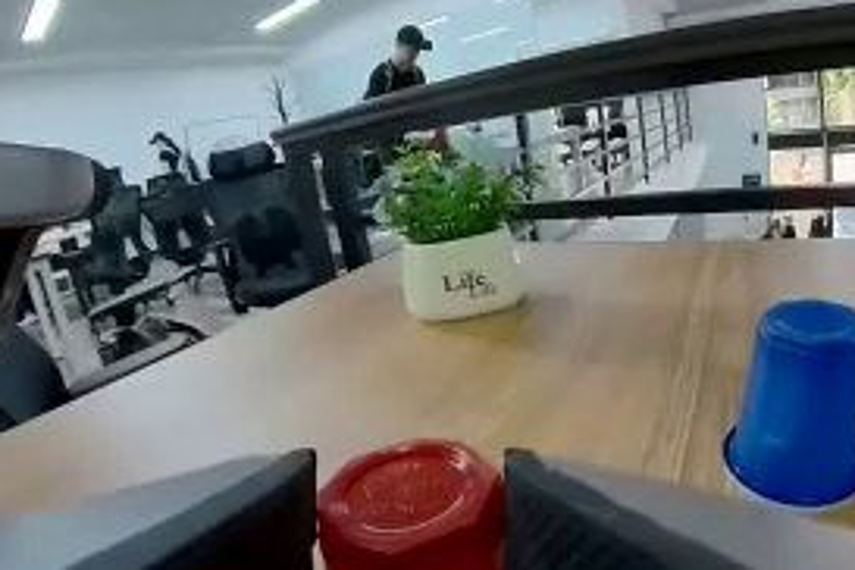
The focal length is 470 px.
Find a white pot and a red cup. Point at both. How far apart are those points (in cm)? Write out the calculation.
White pot: at (468, 277), depth: about 43.7 cm
Red cup: at (411, 521), depth: about 9.0 cm
Difference across the image: about 5.4 cm
Depth difference = 43.7 - 9.0 = 34.7 cm
Distance = sqrt(difference across the image^2 + depth difference^2) = sqrt(5.4^2 + 34.7^2) = 35.1 cm
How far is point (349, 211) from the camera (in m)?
1.056
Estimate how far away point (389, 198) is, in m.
0.481
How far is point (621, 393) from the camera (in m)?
0.280
